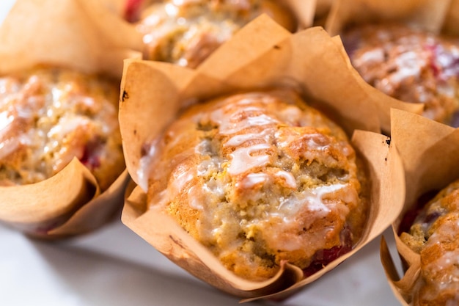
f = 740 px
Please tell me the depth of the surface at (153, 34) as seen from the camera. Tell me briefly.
Around 297 millimeters.
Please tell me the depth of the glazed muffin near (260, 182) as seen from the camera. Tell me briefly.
The depth is 233 millimeters.
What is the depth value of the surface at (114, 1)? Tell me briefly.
That's 313 millimeters.
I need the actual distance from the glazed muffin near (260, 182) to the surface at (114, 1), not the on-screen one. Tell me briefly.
123 millimeters or so.
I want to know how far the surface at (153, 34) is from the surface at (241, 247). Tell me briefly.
My estimate is 106 millimeters.
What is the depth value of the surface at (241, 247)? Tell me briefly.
Roughly 233 millimeters from the viewpoint.
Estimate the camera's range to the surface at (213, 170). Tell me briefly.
Close to 244 millimeters.
